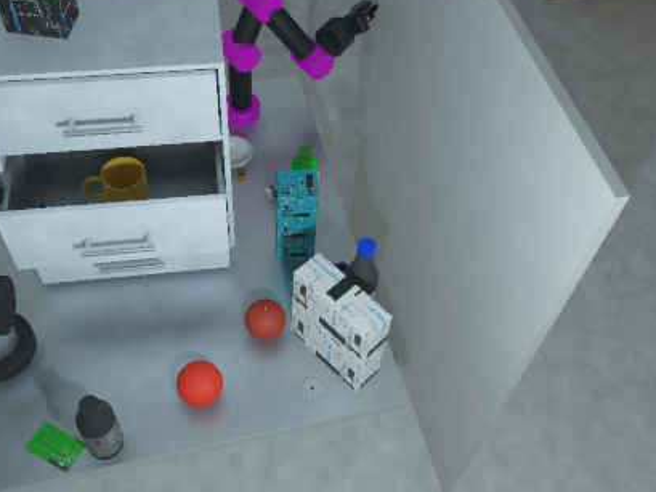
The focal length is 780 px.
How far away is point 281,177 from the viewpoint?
1.390 meters

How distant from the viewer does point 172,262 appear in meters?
1.457

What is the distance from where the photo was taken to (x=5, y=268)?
58.27 inches

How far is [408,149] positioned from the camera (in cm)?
171.4

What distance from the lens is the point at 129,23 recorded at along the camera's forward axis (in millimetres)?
1179

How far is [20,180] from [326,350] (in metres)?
0.597

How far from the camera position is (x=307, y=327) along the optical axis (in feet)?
4.503

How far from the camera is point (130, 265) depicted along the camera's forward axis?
1.398m

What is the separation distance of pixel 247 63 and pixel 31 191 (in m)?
0.504

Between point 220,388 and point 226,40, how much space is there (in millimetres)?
705

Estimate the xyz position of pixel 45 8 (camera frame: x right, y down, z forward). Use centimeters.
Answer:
(-40.9, -34.4, 110.5)

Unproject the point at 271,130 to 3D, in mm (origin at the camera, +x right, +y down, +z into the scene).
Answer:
(-125, -258, 1723)

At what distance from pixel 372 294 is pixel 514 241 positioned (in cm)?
26.2

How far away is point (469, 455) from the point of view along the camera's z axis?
5.621ft

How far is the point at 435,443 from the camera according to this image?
6.292 ft

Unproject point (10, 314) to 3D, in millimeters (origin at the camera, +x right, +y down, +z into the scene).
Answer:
(-522, 113, 1277)
